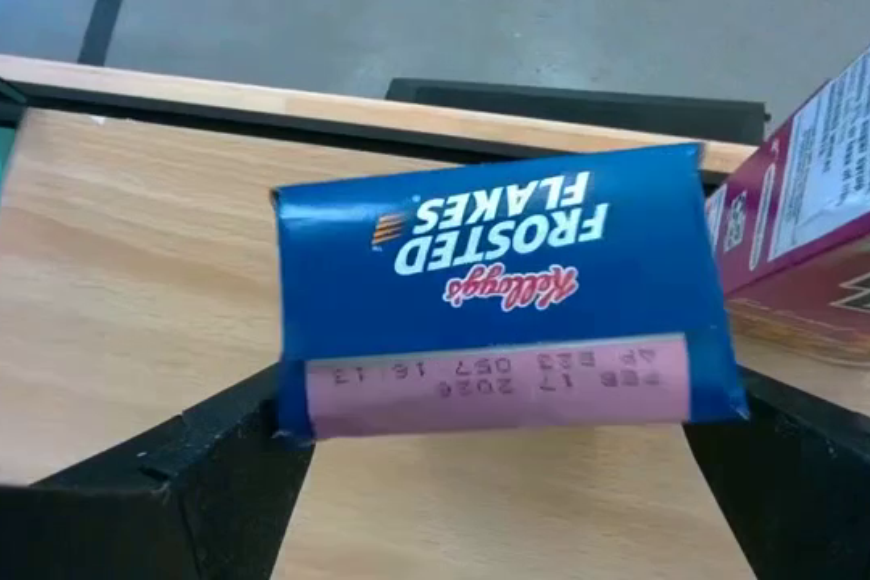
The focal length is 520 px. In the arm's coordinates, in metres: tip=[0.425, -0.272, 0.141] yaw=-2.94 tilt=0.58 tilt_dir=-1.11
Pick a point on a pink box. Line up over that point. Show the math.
Pink box: at (869, 178)
Going straight down, the gripper lands at: (511, 380)
Offset right in the picture ~ 0.063 m
Offset up in the picture ~ 0.033 m
Picture right, in the arm's axes = (cos(yaw), sin(yaw)) = (cos(-2.94), sin(-2.94)) = (-0.980, -0.200)
Picture up, in the arm's axes = (-sin(yaw), cos(yaw)) = (0.200, -0.980)
Move = offset right * picture right + offset up * picture up = 0.063 * (-0.980, -0.200) + 0.033 * (0.200, -0.980) = (-0.055, -0.045) m
Target = tip + move = (0.425, -0.272) + (-0.055, -0.045) = (0.370, -0.317) m
Length of the move = sqrt((-0.055)**2 + (-0.045)**2) = 0.071 m
Lined up to begin with (within 0.02 m)? 0.071 >= 0.02, so no
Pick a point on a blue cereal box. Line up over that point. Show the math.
Blue cereal box: at (490, 276)
Going straight down, the gripper lands at: (511, 380)
Offset right in the picture ~ 0.000 m
Offset up in the picture ~ 0.013 m
Picture right, in the arm's axes = (cos(yaw), sin(yaw)) = (cos(-2.94), sin(-2.94)) = (-0.980, -0.200)
Picture up, in the arm's axes = (-sin(yaw), cos(yaw)) = (0.200, -0.980)
Move = offset right * picture right + offset up * picture up = 0.000 * (-0.980, -0.200) + 0.013 * (0.200, -0.980) = (0.003, -0.013) m
Target = tip + move = (0.425, -0.272) + (0.003, -0.013) = (0.428, -0.285) m
Length of the move = sqrt(0.003**2 + (-0.013)**2) = 0.013 m
Lined up to begin with (within 0.02 m)? 0.013 < 0.02, so yes
